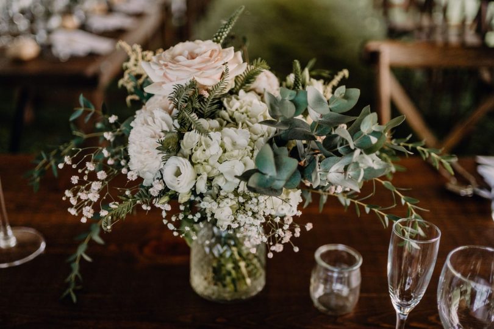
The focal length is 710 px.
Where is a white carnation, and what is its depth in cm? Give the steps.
Location: (147, 142)
Edge pixels: (143, 183), (153, 109)
Size in the image = √((153 − 143)² + (183 − 109)²) = 75 px
Actual size ≈ 7.5 cm
Depth = focal length × actual size / size in the image = 710 × 7.5 / 75 = 71.0 cm
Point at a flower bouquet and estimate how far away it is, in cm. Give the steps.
Location: (226, 156)
Edge pixels: (31, 175), (452, 156)
Size in the image = √((452 − 31)² + (175 − 156)²) = 421 px
Actual size ≈ 42.6 cm
Depth = focal length × actual size / size in the image = 710 × 42.6 / 421 = 71.8 cm
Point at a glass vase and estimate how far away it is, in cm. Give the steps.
Location: (225, 265)
Edge pixels: (192, 242), (260, 290)
Size in the image = √((260 − 192)² + (290 − 242)²) = 83 px
Actual size ≈ 9.7 cm
Depth = focal length × actual size / size in the image = 710 × 9.7 / 83 = 83.0 cm
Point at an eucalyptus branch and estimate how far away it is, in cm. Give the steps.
Location: (77, 259)
Edge pixels: (63, 297), (99, 219)
Size in the image = √((99 − 63)² + (297 − 219)²) = 86 px
Actual size ≈ 10.0 cm
Depth = focal length × actual size / size in the image = 710 × 10.0 / 86 = 82.6 cm
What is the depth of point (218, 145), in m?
0.687
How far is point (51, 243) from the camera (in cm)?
93.0
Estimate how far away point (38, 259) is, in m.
0.898
